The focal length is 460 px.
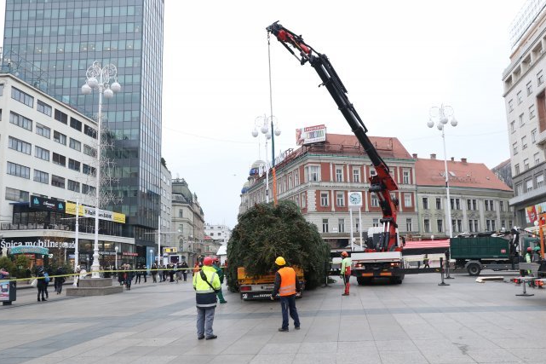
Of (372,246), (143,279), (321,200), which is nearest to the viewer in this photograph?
(372,246)

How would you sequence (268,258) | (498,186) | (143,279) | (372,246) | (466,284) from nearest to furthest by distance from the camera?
1. (268,258)
2. (466,284)
3. (372,246)
4. (143,279)
5. (498,186)

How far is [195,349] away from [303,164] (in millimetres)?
56255

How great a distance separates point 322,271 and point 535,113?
3615 centimetres

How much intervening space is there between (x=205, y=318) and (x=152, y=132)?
244 feet

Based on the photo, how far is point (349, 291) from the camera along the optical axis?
20288 mm

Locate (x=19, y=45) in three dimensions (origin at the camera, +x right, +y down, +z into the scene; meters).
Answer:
(-41.37, -22.19, 77.51)

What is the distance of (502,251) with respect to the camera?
2967 cm

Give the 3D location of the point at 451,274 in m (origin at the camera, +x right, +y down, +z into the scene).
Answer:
(12.56, 6.55, 31.31)

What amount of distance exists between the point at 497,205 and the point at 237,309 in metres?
69.5

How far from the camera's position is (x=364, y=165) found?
65.8m

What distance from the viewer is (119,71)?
75.2 meters

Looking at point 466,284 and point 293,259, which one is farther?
point 466,284

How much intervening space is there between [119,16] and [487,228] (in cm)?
6928

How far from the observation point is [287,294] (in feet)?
33.4

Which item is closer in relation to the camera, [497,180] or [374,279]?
[374,279]

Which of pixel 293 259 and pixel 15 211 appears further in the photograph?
pixel 15 211

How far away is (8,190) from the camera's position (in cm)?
5136

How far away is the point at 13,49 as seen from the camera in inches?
3068

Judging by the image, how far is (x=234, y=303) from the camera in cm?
1703

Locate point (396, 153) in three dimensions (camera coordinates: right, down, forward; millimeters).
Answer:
(18916, -4279, 68974)

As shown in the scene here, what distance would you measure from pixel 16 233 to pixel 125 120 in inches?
1114

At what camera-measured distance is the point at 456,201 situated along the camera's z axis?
229ft
